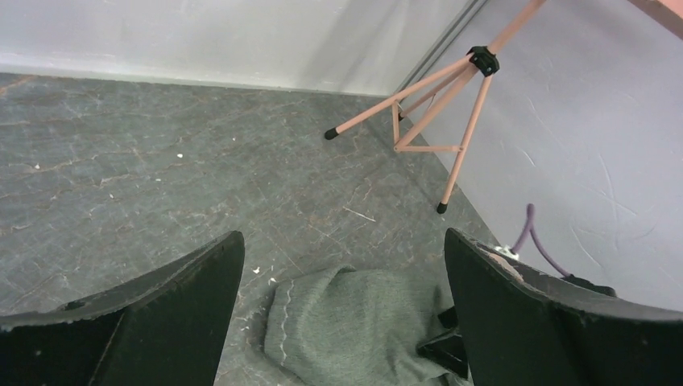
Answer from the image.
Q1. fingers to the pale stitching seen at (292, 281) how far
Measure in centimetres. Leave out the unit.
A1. 32.1

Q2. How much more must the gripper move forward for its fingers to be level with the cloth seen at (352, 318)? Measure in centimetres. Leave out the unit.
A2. 7.8

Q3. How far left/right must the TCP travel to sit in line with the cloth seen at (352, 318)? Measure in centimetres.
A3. 0.9 to the right

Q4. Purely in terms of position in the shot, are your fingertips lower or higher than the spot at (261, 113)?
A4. lower

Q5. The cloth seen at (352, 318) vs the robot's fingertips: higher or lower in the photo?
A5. lower

